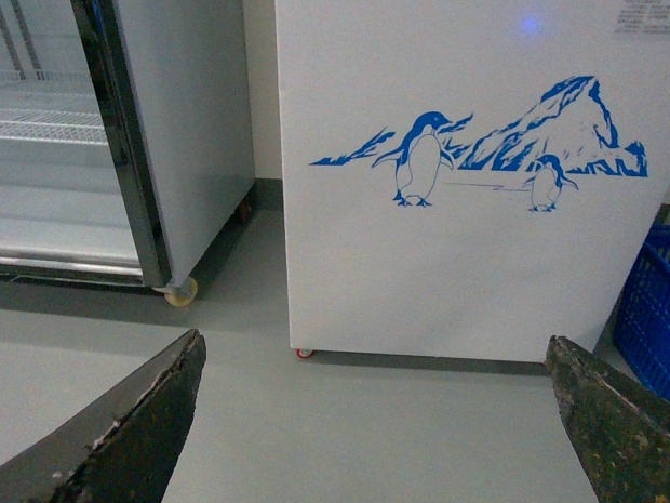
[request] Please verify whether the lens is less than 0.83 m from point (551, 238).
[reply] Yes
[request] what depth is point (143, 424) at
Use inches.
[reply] ~2.9 in
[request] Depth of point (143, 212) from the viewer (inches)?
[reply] ~26.7 in
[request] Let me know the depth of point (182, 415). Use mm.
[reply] ~88 mm
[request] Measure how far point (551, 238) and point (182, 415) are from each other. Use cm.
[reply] ~58.7 cm
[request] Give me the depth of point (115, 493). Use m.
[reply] ~0.068 m
